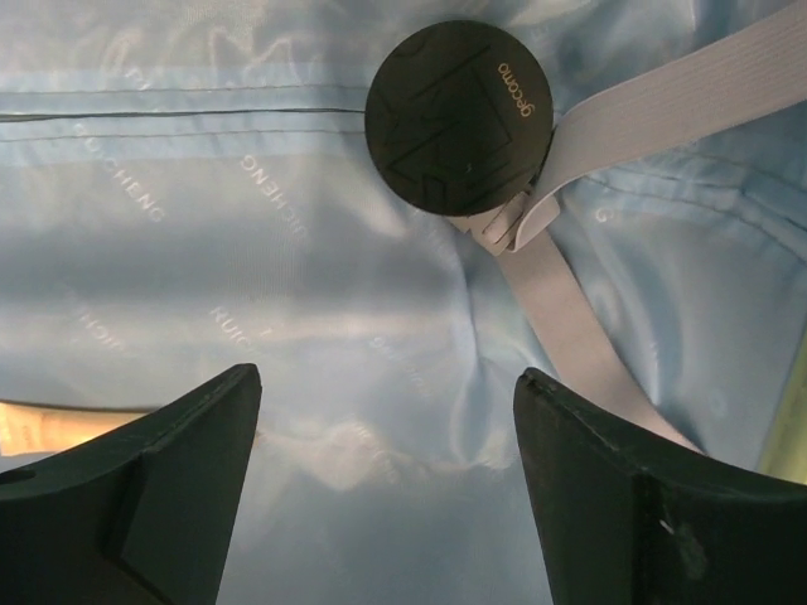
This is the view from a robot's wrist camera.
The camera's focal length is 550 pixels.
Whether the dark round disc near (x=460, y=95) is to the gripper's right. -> Yes.
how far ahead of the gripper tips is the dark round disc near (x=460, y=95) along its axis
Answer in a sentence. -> The along-axis distance from the fingertips to the dark round disc near (x=460, y=95) works out to 0.083 metres.
